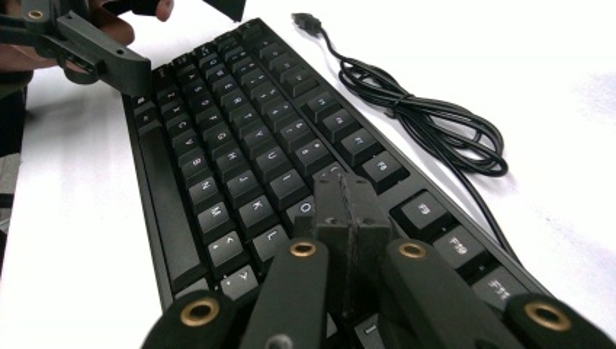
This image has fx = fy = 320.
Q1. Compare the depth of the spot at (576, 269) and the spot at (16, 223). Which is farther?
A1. spot at (16, 223)

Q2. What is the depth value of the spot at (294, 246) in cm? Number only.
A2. 6.7

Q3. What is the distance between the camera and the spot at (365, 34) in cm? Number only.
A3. 25.2

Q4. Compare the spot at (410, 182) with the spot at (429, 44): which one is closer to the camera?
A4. spot at (410, 182)

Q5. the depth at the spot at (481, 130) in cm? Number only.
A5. 16.1

